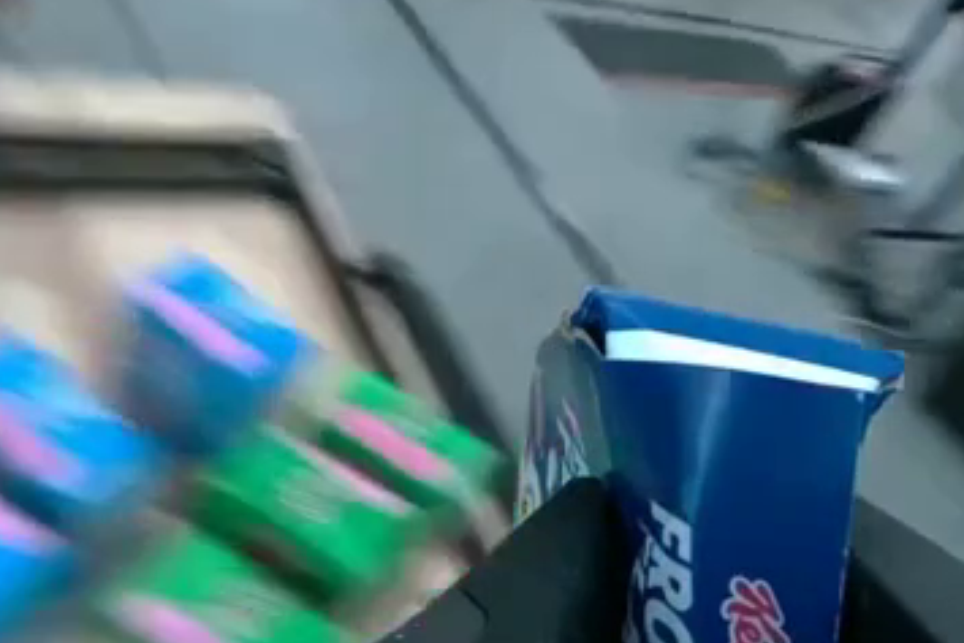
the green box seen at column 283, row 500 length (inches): 3
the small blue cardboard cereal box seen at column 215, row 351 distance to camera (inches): 15
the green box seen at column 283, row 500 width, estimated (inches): 2
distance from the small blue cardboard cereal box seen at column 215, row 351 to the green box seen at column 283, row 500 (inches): 3
